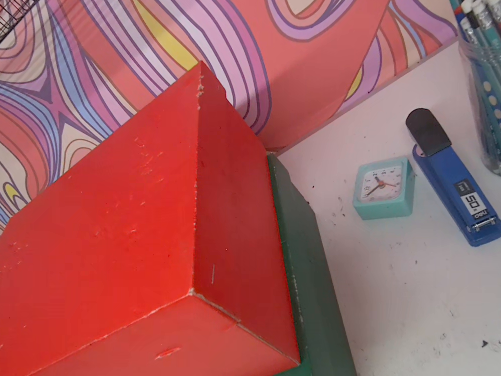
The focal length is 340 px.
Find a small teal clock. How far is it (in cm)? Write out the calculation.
Location: (385, 178)
Edge pixels: (381, 161), (386, 217)
Size in pixels = √((386 − 381)² + (217 − 161)²) = 56 px
Real size ≈ 6.8 cm
Distance = focal length × real size / size in pixels = 340 × 6.8 / 56 = 41.3 cm
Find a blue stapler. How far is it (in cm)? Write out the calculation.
Location: (451, 180)
Edge pixels: (409, 113), (490, 241)
Size in pixels = √((490 − 409)² + (241 − 113)²) = 151 px
Real size ≈ 15.3 cm
Distance = focal length × real size / size in pixels = 340 × 15.3 / 151 = 34.5 cm
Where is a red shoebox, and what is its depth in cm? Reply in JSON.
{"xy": [128, 301], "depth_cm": 19.5}
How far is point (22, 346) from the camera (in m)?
0.240
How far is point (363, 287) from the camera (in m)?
0.377
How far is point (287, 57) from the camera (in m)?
0.524
